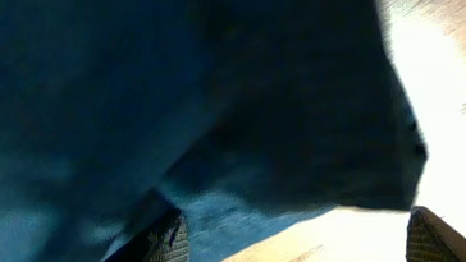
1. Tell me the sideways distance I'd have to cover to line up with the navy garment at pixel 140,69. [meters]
left: 0.028 m
